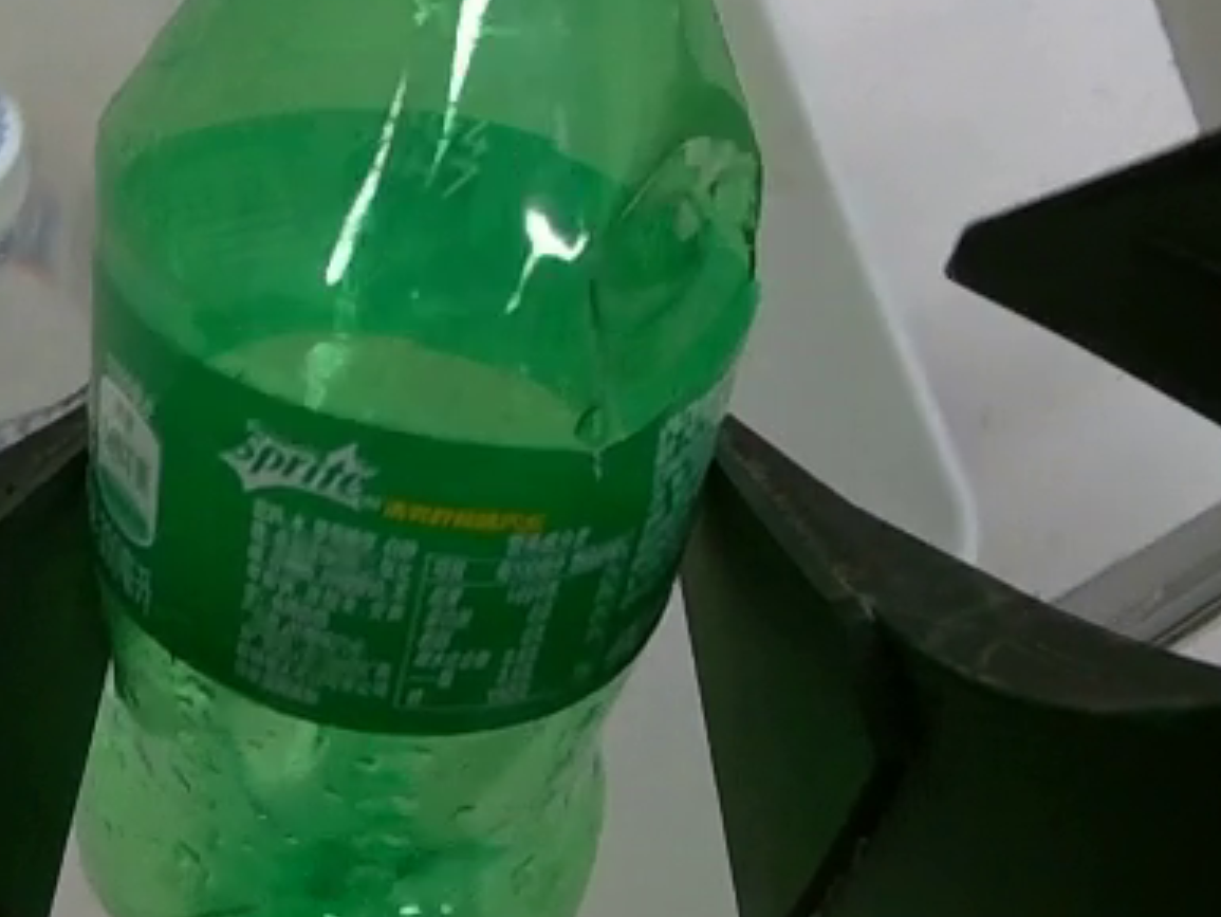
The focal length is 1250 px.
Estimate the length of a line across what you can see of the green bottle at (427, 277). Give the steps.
True size ≈ 5.6 cm
Opposite edges: (96, 268), (752, 286)
Size in the image = sqrt((752 - 96)^2 + (286 - 268)^2) = 656 px
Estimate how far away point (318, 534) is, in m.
0.10
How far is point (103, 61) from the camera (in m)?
0.42
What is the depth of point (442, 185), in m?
0.09
